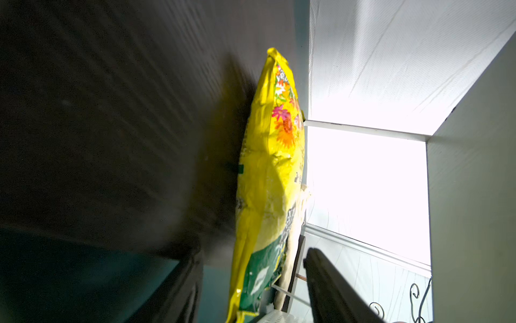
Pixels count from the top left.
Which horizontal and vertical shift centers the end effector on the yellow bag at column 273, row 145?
Right by 1.0 centimeters, up by 4.9 centimeters.
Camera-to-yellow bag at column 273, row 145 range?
9.7 centimeters.
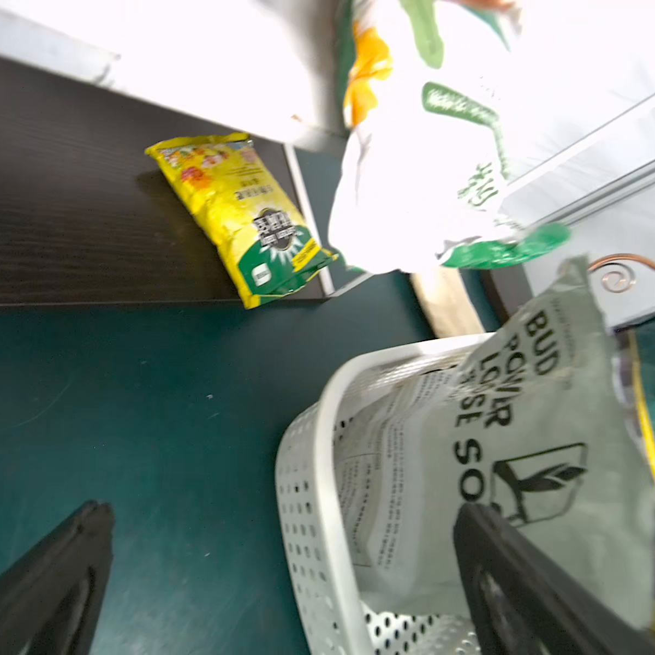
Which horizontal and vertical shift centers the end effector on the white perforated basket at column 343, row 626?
Right by 2.8 centimeters, down by 11.3 centimeters.
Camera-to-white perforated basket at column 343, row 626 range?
17.4 centimeters.
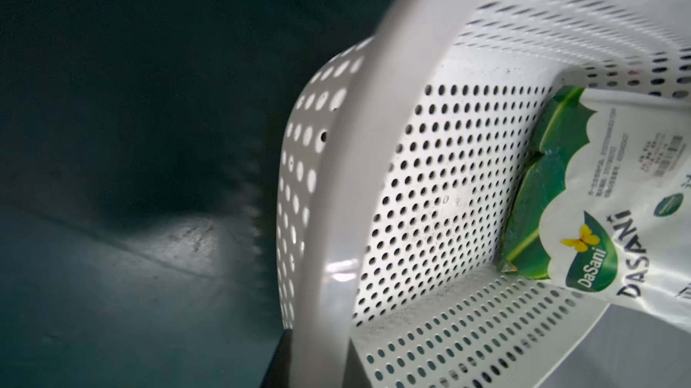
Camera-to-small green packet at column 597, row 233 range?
19.7 centimeters.
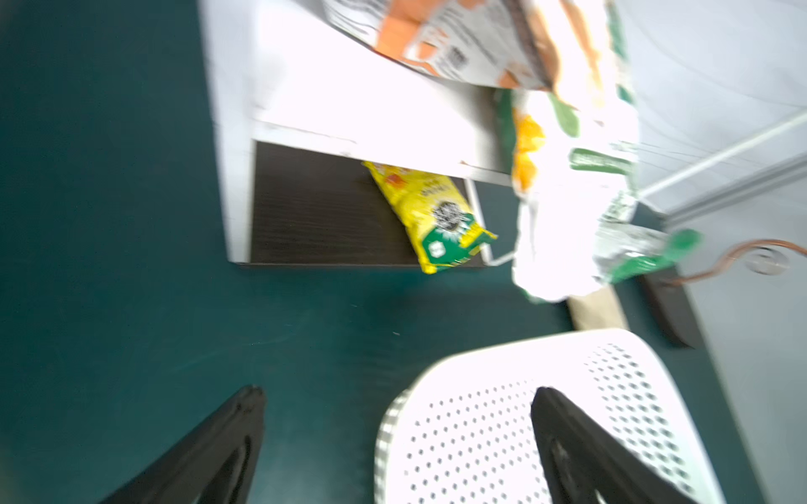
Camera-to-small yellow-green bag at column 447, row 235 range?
30.3 centimeters.
